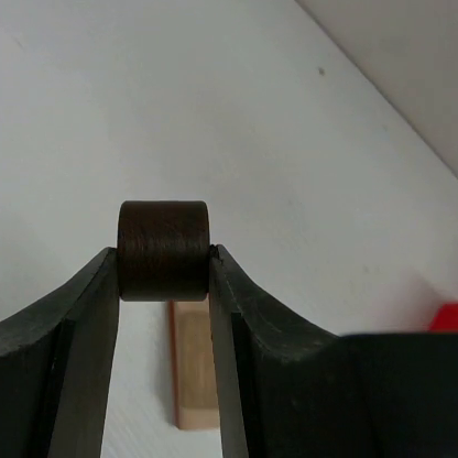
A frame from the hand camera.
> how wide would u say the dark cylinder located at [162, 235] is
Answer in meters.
0.029 m
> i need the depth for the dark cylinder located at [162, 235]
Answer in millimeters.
141 mm
